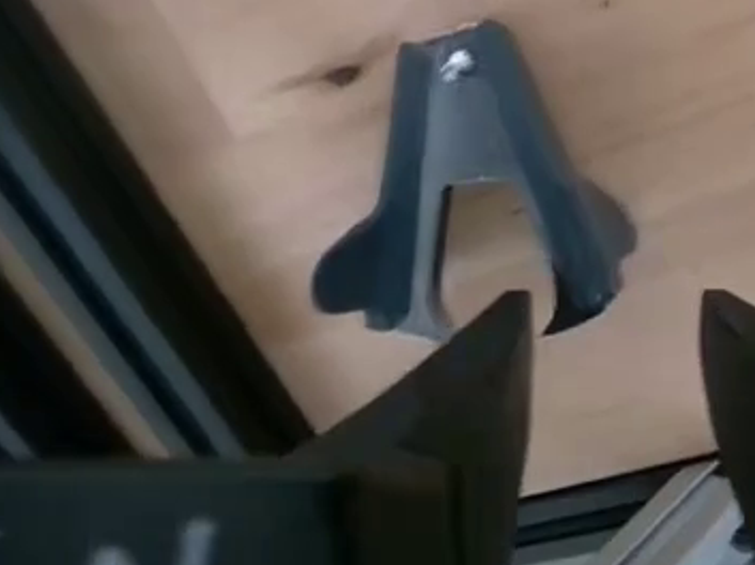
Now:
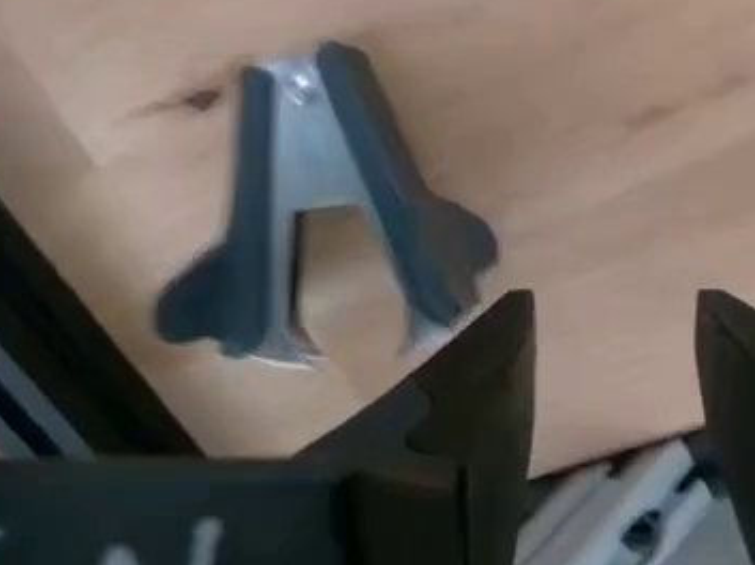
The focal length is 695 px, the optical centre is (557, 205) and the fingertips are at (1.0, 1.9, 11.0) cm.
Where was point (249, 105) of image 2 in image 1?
[403, 82]
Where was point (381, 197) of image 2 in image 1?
[534, 176]
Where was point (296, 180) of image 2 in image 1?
[446, 156]
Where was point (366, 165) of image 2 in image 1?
[519, 144]
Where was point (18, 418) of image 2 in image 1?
[164, 391]
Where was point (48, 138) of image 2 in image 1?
[192, 110]
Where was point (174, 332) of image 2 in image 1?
[330, 304]
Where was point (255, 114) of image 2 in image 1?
[409, 91]
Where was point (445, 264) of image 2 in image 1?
[592, 246]
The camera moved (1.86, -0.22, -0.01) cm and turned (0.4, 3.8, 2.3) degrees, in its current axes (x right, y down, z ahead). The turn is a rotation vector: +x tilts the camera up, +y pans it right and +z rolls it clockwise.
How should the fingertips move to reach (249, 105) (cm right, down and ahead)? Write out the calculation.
Match in image 1: (403, 82)
Lens distortion: small
Without the rotation = (403, 82) rotated by (-0.4, -3.8, -2.3) degrees = (349, 92)
Disparity in x = 349 - 249 = 100 px
Pixels from centre = 349 - 557 = -208 px
Depth = (focal length * move right - pixels from centre * move ahead) / disparity = (695 * 1.86 - (-208) * (-0.01)) / 100 = (1292.7 - 2.08) / 100 = 1290.62 / 100 = 12.9 cm
Right of the camera = (x - centre x) * depth / focal length = (249 - 557) * 12.9 / 695 = -5.7 cm
Down from the camera = (y - centre y) * depth / focal length = (105 - 205) * 12.9 / 695 = -1.9 cm
Offset = (right, down, depth) - fingertips = (-5.7, -1.9, 12.9) - (1.0, 1.9, 11.0) = (-6.7, -3.8, 1.9) cm
Is that point where the fingertips would close? no
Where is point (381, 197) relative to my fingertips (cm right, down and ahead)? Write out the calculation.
Match in image 1: (534, 176)
Lens distortion: small
Without the rotation = (534, 176) rotated by (-0.4, -3.8, -2.3) degrees = (487, 183)
Disparity in x = 487 - 381 = 106 px
Pixels from centre = 487 - 557 = -70 px
Depth = (focal length * move right - pixels from centre * move ahead) / disparity = (695 * 1.86 - (-70) * (-0.01)) / 106 = (1292.7 - 0.7) / 106 = 1292 / 106 = 12.2 cm
Right of the camera = (x - centre x) * depth / focal length = (381 - 557) * 12.2 / 695 = -3.1 cm
Down from the camera = (y - centre y) * depth / focal length = (197 - 205) * 12.2 / 695 = -0.1 cm
Offset = (right, down, depth) - fingertips = (-3.1, -0.1, 12.2) - (1.0, 1.9, 11.0) = (-4.1, -2.0, 1.2) cm
Is that point where the fingertips would close? no
